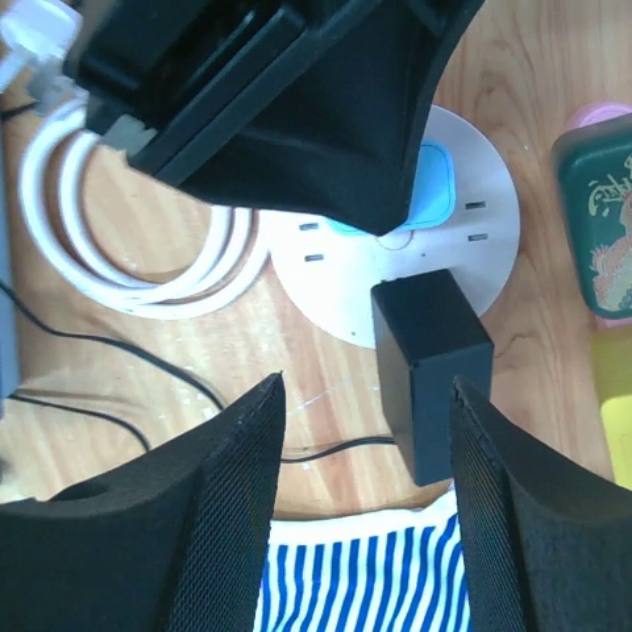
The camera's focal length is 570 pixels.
For the fingertips to be even with the striped cloth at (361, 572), the arm must advance 0.7 centimetres.
From the fingertips, the distance to the white plug at (40, 42) comes to 17.4 centimetres.
Relative to my fingers, the black block at (431, 336) is on my right.
Depth-wise, along the approach, the black block at (431, 336) lies in front of the fingers by 3.4 centimetres.
In the left-right direction, the striped cloth is displaced from the claw by 0.9 centimetres to the left.
